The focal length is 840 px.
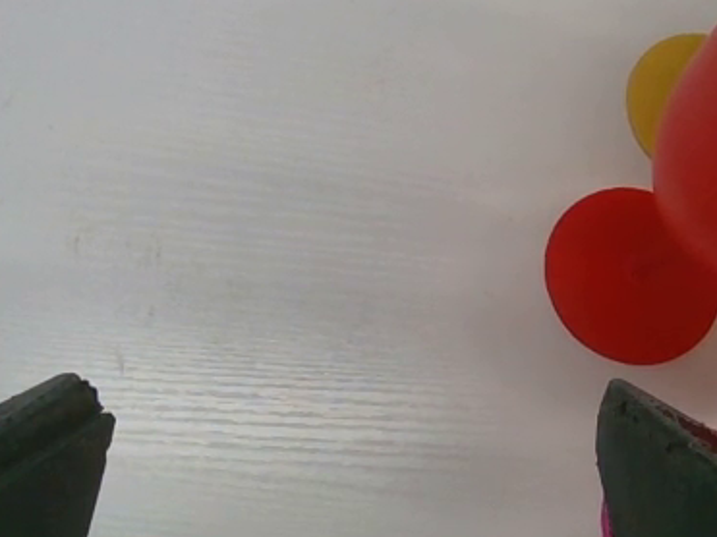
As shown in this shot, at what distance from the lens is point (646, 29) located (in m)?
0.374

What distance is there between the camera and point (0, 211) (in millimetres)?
320

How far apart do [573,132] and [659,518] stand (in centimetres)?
26.6

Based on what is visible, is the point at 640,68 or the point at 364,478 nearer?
the point at 364,478

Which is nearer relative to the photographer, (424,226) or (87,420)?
(87,420)

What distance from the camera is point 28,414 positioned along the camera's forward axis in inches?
4.75

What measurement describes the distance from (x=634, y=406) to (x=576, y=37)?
0.914 feet

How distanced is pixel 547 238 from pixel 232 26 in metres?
0.157

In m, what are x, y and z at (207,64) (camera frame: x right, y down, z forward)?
(-0.061, -0.083, 0.346)

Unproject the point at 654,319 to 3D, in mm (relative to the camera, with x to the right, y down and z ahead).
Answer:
(119, 21, 333)

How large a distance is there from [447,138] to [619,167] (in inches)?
2.93

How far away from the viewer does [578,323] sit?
0.330 meters

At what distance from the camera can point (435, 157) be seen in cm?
34.5

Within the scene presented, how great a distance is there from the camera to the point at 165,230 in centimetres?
32.5

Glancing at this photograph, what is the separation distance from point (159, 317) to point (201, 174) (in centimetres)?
5.9

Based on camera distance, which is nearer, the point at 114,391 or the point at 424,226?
the point at 114,391

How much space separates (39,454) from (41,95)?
247 mm

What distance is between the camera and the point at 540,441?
31.7cm

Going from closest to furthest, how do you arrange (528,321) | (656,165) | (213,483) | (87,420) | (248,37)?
(87,420), (656,165), (213,483), (528,321), (248,37)

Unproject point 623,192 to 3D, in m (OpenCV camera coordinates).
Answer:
(0.110, -0.032, 0.348)

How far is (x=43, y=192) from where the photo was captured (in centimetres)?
32.4

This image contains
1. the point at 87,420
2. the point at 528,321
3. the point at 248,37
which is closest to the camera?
the point at 87,420

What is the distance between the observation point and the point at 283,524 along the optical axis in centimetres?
29.9
